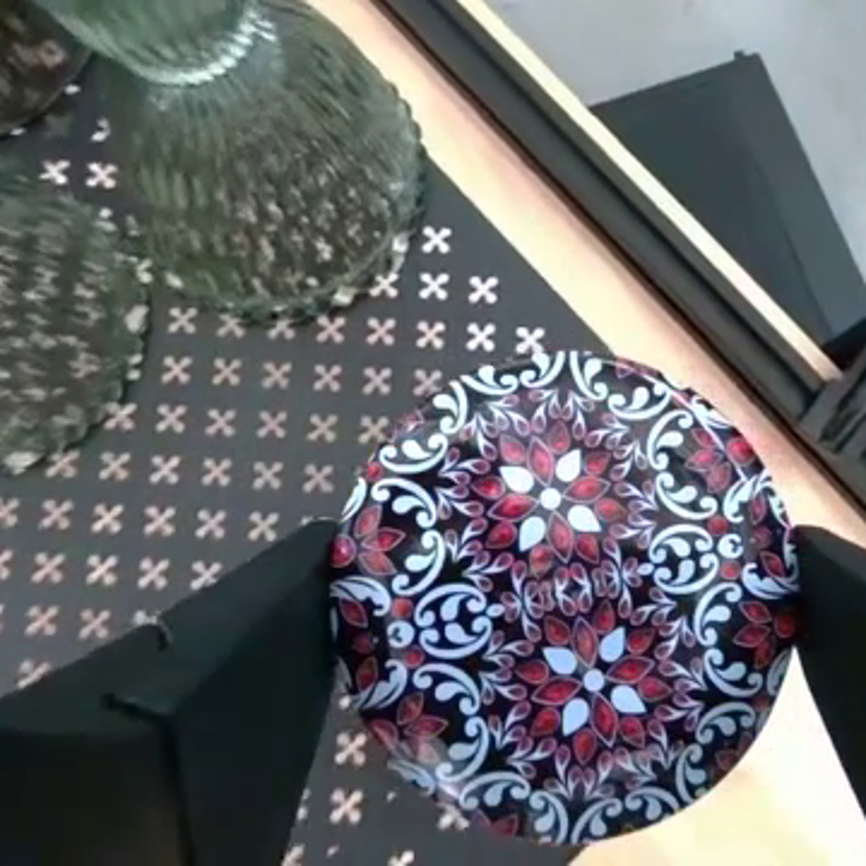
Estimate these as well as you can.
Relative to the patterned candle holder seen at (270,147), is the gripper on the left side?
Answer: No.
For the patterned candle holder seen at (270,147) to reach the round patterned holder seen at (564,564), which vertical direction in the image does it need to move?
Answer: Down.
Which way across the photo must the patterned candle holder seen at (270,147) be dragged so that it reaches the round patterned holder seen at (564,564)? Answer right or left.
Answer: Right.
